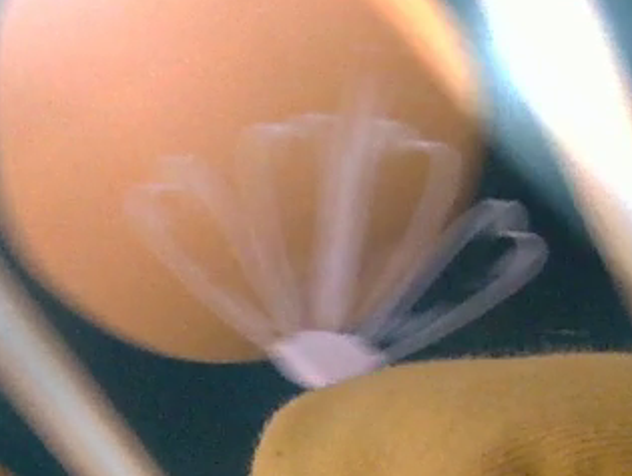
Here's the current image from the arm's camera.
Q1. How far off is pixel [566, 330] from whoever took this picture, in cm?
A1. Around 44.8cm.

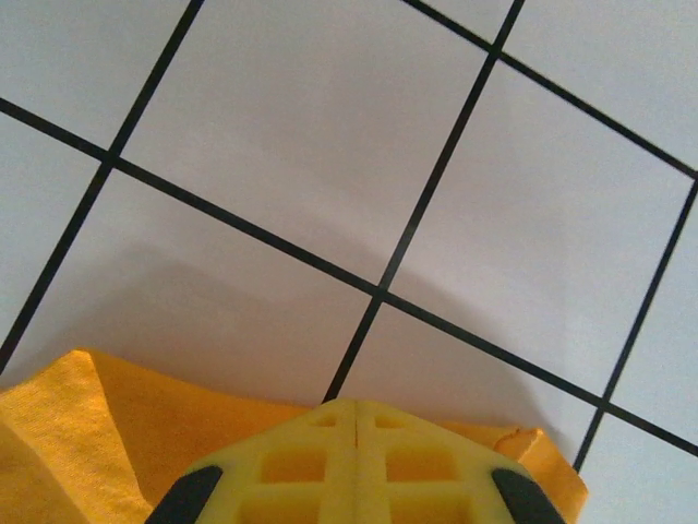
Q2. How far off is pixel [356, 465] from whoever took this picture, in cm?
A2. Around 6.5cm.

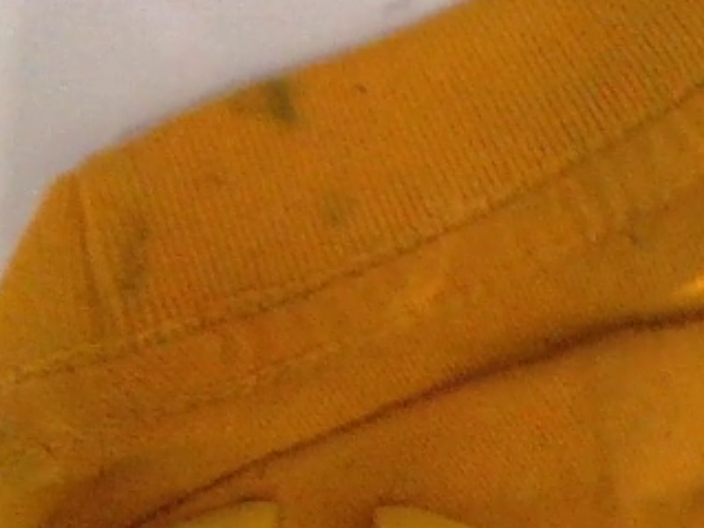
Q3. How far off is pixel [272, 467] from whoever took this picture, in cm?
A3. Around 9.7cm.

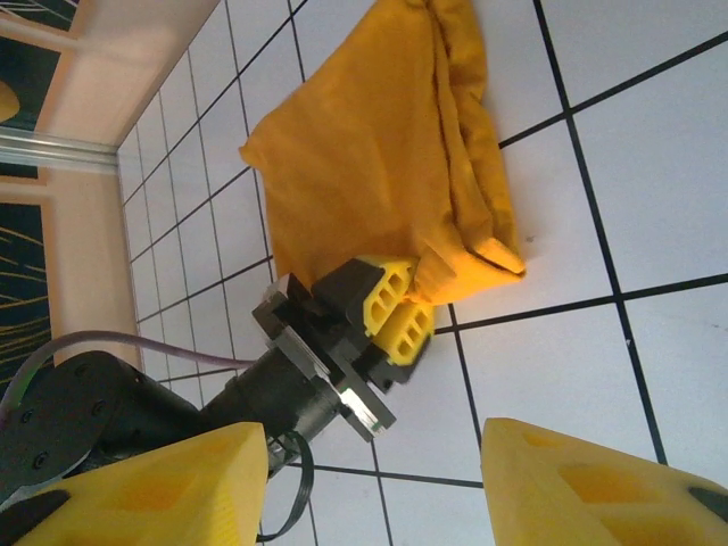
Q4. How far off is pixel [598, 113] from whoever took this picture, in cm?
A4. Around 22.5cm.

